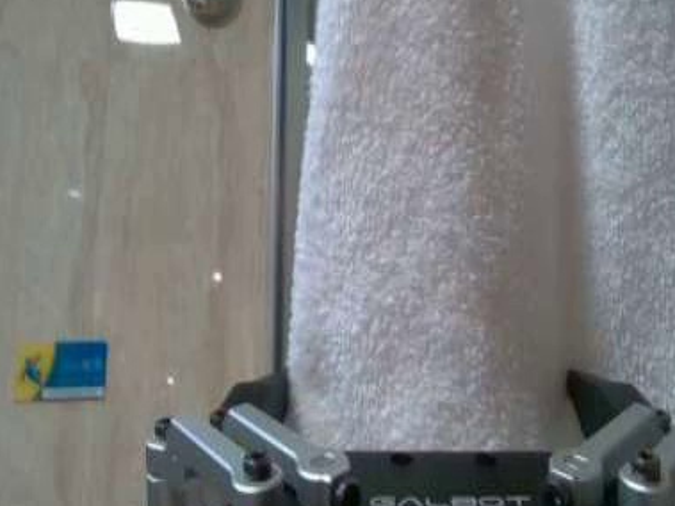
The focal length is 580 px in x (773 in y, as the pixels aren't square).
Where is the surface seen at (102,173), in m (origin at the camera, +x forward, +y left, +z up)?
(0.929, 0.357, 0.093)

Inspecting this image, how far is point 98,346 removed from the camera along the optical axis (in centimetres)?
89.0

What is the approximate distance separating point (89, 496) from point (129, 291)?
0.216 metres

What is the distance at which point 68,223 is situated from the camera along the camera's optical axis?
0.915 m

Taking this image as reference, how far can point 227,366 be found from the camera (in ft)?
2.926

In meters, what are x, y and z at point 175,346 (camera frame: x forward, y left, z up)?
(0.894, 0.235, -0.101)

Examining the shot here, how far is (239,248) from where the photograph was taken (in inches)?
36.11

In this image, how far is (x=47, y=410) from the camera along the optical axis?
34.49 inches

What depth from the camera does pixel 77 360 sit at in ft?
2.908

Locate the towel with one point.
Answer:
(520, 116)

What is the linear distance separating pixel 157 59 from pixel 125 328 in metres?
0.324

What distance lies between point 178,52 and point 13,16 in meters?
0.257

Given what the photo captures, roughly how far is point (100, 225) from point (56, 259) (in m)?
0.070

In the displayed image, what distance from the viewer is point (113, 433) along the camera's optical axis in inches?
34.40

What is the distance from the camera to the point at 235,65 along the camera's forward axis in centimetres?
96.3
